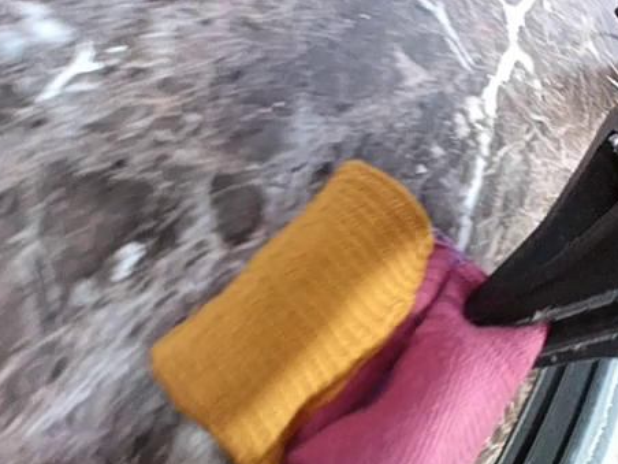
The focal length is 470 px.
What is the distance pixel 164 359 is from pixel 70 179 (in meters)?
0.043

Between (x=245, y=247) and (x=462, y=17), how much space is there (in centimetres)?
14.4

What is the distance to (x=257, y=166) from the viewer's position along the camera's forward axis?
0.116 meters

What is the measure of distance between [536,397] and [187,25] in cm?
18.2

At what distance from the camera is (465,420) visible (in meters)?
0.095

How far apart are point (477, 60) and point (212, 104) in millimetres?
123

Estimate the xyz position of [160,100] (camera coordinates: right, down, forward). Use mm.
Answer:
(-35, -31, 105)

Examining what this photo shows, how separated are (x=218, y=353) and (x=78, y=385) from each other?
3.1cm

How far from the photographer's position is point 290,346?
0.100 meters

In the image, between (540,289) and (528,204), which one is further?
(528,204)

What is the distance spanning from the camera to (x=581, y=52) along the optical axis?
257 mm

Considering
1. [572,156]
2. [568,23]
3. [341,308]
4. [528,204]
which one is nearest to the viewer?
[341,308]

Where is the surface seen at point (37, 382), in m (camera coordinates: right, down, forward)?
(-0.055, 0.029, 0.081)

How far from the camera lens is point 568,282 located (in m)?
0.090

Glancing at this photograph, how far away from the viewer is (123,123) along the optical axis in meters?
0.100

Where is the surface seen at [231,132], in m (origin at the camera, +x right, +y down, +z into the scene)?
(-0.019, -0.025, 0.114)

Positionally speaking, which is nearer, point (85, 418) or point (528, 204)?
point (85, 418)

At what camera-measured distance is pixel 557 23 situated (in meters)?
0.244

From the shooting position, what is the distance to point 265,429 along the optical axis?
0.093m

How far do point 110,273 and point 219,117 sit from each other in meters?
0.046

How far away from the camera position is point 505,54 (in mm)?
196

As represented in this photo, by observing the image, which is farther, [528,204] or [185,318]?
[528,204]

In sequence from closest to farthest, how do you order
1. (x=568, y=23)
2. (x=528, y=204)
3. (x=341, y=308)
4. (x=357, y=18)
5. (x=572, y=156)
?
(x=341, y=308)
(x=357, y=18)
(x=528, y=204)
(x=572, y=156)
(x=568, y=23)
